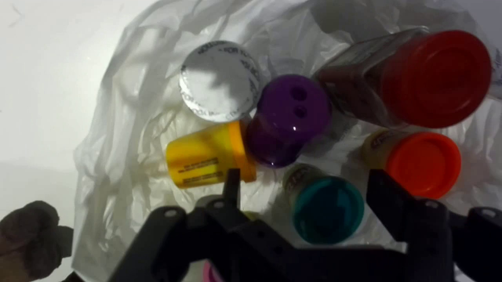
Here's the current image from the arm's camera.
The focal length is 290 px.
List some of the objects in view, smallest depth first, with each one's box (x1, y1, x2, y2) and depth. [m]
red lid plastic jar: [315, 28, 491, 128]; 0.126 m
purple plastic shaker: [246, 75, 331, 168]; 0.134 m
yellow plastic container: [166, 121, 256, 188]; 0.183 m
white plastic bag: [73, 0, 502, 282]; 0.187 m
teal lid container: [292, 176, 364, 244]; 0.196 m
orange lid container: [385, 132, 461, 199]; 0.199 m

